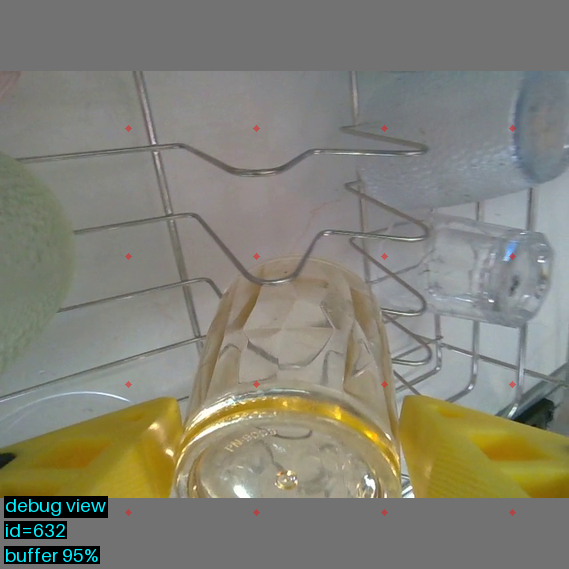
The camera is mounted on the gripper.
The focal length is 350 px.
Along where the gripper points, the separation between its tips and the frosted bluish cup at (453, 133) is 8.9 cm.
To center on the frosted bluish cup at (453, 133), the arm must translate right.
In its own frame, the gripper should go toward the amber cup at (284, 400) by 0.1 cm to the left and 1.7 cm up.
